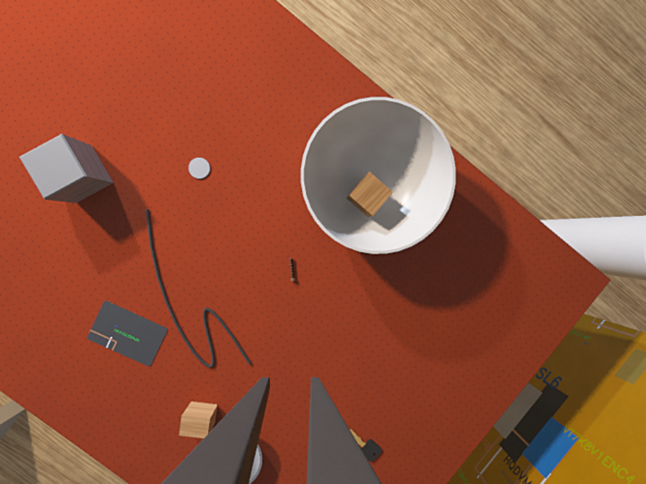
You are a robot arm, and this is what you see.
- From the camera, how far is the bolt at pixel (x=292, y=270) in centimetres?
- 43.1 centimeters
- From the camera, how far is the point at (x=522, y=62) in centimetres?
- 133.8 centimeters
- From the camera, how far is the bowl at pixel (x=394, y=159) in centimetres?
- 42.8 centimeters
